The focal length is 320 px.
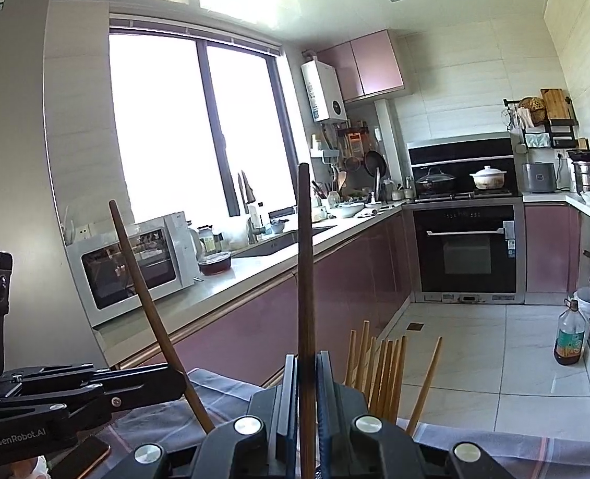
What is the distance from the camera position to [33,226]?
1.452 ft

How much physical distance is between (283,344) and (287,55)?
2236 millimetres

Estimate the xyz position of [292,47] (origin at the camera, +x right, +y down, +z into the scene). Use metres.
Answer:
(-0.029, -1.637, 2.357)

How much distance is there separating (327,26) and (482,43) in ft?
4.267

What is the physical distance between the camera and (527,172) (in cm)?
178.1

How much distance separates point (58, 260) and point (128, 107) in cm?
120.3

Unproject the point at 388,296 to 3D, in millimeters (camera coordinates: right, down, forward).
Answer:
(613, 364, 2017)

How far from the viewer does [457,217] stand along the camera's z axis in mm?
2067

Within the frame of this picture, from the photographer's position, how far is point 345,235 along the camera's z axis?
1.545 m

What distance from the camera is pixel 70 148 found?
40.34 inches

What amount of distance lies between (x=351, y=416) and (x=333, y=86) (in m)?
2.825

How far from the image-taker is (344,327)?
1503mm

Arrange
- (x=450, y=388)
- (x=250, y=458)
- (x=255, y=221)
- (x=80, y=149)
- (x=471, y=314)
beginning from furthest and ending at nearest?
(x=471, y=314)
(x=255, y=221)
(x=450, y=388)
(x=80, y=149)
(x=250, y=458)

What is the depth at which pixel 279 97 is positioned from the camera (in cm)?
239.4

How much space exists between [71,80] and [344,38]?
2188 mm

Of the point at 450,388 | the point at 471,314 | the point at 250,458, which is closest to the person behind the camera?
the point at 250,458

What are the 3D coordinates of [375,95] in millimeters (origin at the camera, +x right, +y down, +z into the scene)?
(661, -1246, 2473)

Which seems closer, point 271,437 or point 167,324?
point 271,437

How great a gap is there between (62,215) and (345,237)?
1.229 metres

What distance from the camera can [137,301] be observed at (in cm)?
88.0

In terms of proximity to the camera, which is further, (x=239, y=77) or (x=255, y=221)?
(x=239, y=77)

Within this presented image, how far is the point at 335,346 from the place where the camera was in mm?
1426
